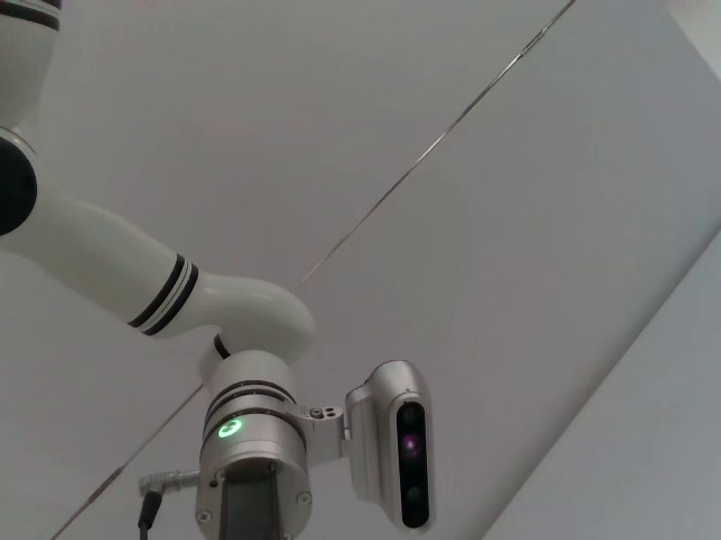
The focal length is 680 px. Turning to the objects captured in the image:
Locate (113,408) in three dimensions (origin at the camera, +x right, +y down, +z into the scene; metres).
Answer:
(-0.246, 0.132, 0.664)

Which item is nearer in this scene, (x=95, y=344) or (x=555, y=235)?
(x=95, y=344)

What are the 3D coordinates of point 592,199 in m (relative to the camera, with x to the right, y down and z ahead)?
(0.269, -0.088, 0.826)

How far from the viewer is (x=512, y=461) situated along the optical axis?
2.595ft

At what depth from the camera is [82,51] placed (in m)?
0.663

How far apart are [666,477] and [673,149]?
1.409ft

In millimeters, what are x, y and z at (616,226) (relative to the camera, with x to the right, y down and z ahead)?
(302, -56, 836)

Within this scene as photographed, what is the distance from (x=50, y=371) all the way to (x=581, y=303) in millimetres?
584

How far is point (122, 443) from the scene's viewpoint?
66.7 centimetres

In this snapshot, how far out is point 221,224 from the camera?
69.8 cm

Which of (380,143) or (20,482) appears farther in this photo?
(380,143)

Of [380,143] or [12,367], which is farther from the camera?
[380,143]

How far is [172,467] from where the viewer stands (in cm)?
68.2

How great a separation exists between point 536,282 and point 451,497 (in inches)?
10.44

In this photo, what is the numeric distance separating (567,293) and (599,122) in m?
0.211

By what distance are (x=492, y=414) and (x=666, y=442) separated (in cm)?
19.2

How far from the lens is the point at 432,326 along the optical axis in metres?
0.765

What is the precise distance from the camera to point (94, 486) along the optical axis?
66.0 centimetres

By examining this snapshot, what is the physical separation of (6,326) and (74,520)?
19.5 centimetres

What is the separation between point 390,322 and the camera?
750mm

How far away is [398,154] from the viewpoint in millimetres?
754
